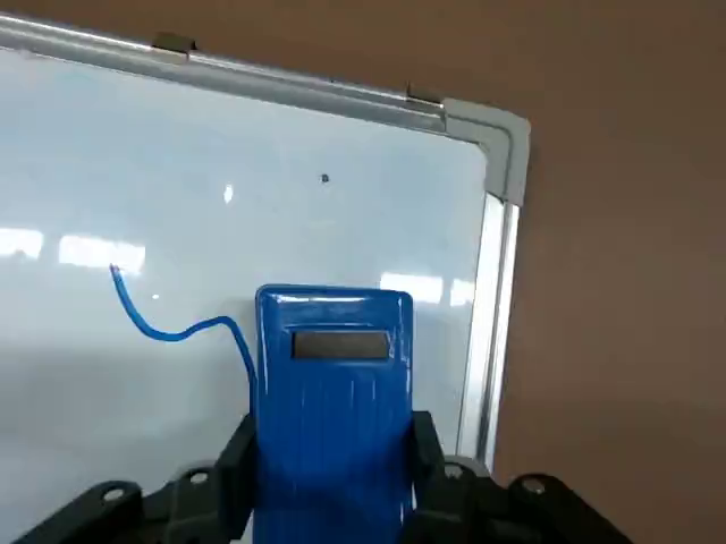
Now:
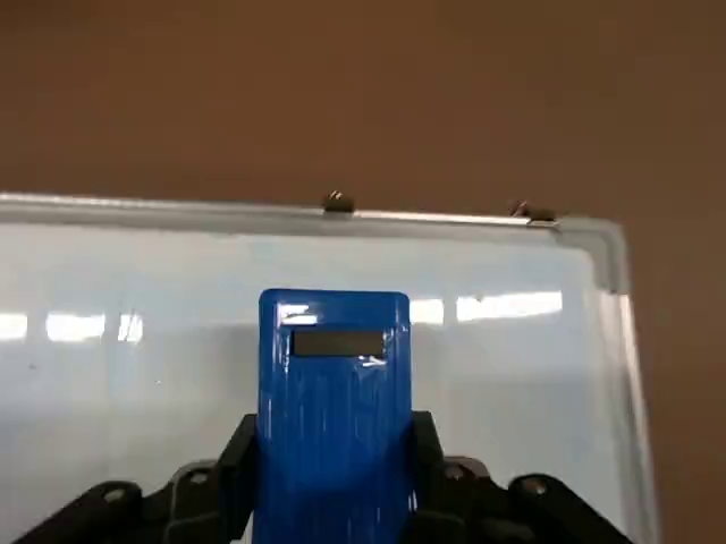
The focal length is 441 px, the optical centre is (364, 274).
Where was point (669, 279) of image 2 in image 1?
[593, 207]
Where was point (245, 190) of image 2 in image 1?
[87, 20]
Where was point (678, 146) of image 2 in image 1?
[645, 55]
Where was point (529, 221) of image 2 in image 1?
[408, 99]
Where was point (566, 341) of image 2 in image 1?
[431, 248]
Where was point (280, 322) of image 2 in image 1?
moved
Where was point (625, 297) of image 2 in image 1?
[515, 209]
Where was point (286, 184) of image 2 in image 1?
[137, 21]
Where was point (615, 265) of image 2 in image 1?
[515, 171]
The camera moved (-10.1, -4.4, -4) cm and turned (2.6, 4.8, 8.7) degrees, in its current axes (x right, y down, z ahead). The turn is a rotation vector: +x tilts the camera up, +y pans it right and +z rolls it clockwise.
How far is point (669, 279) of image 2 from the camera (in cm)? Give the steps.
In image 1: (593, 207)
Lens distortion: small
Without the rotation = (593, 207) rotated by (-2.6, -4.8, -8.7) degrees = (536, 200)
Disparity in x = 536 - 669 = -133 px
Pixels from centre = 536 - 364 = 172 px
Depth = (focal length × move right - pixels from centre × move ahead) / disparity = (441 × (-10.1) - 172 × (-4)) / (-133) = (-4454.1 - (-688)) / (-133) = -3766.1 / (-133) = 28.3 cm
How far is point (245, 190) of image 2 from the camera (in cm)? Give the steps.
In image 1: (87, 20)
Lens distortion: small
Without the rotation = (87, 20) rotated by (-2.6, -4.8, -8.7) degrees = (4, 80)
Disparity in x = 4 - 245 = -241 px
Pixels from centre = 4 - 364 = -360 px
Depth = (focal length × move right - pixels from centre × move ahead) / disparity = (441 × (-10.1) - (-360) × (-4)) / (-241) = (-4454.1 - 1440) / (-241) = -5894.1 / (-241) = 24.5 cm
